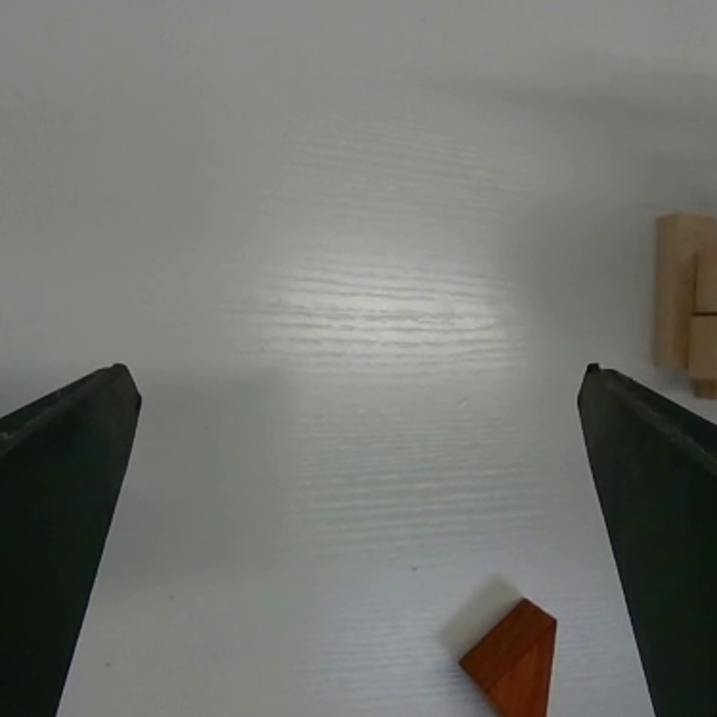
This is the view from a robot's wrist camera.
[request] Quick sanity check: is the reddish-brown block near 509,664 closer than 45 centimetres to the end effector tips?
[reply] Yes.
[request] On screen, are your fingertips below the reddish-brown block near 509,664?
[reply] No.
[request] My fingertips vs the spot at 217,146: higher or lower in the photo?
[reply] Lower.
